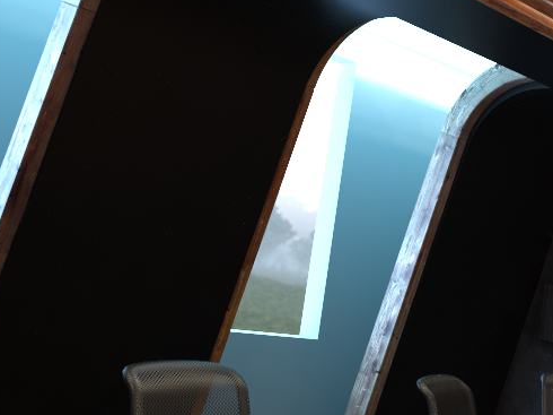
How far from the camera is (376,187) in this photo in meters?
8.43

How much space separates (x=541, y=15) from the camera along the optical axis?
4.89 meters

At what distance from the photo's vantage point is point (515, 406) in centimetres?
850

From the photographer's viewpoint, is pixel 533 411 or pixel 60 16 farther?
pixel 533 411

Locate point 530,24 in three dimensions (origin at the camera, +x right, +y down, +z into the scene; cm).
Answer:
(130, -92, 494)

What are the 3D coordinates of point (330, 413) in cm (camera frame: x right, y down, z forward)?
(43, 158, 820)

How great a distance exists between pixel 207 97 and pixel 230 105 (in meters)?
0.18

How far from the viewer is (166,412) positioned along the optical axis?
2.86 metres

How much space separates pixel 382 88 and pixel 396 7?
3008 mm

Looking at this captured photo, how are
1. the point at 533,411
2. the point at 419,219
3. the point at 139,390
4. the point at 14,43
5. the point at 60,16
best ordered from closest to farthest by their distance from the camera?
the point at 139,390 → the point at 60,16 → the point at 14,43 → the point at 419,219 → the point at 533,411

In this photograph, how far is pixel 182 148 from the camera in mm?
5625

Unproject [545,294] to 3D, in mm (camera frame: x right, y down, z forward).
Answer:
(2242, 713, 8411)

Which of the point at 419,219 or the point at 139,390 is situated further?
the point at 419,219

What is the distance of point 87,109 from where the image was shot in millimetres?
5154

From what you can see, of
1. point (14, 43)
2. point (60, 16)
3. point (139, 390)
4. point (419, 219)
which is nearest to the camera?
point (139, 390)

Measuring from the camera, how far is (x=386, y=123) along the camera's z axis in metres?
8.48

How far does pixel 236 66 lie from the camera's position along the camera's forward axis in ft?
18.6

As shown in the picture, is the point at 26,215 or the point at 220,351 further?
the point at 220,351

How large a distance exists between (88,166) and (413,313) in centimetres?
312

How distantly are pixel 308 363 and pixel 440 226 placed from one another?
60.5 inches

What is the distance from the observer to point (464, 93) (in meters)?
7.24

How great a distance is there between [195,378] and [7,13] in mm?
3651

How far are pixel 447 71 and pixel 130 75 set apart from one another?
450 centimetres
